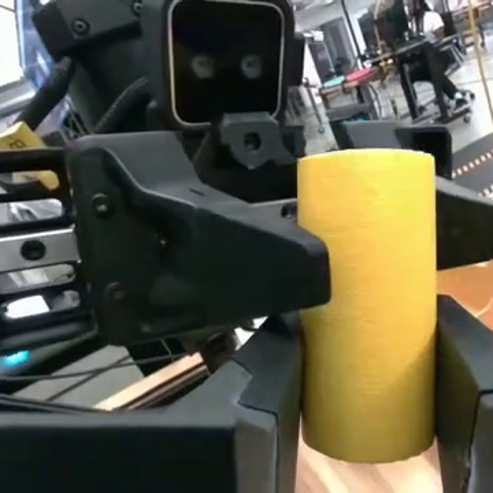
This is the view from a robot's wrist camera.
Edge to edge, how wide is the yellow block at 366,186? I need it in millimeters. Format: JSON

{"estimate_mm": 23}

Measure the yellow block at 366,186 for me, longest side. I need it in millimeters. Format: JSON

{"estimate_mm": 59}

So how far away from us is the yellow block at 366,186 in this picture? I need it in millimeters. Format: JSON

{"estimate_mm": 81}

